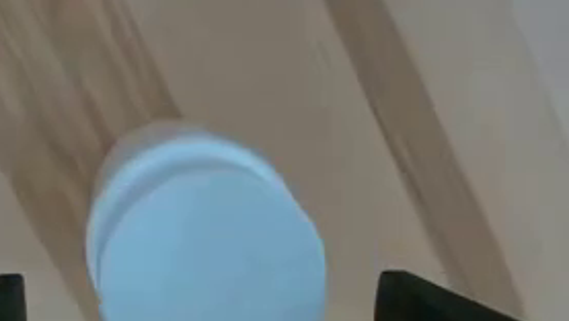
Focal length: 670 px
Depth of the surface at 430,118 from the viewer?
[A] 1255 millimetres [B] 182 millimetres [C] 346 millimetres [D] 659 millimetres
[B]
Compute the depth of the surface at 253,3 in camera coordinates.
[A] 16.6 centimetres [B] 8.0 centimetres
[A]
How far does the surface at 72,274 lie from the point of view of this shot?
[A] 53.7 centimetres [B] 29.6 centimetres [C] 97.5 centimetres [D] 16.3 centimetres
[D]
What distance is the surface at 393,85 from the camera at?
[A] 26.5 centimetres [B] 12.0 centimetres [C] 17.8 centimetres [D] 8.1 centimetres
[C]
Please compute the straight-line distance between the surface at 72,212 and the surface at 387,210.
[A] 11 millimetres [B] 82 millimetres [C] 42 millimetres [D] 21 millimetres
[B]
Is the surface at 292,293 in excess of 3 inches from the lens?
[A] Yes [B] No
[A]
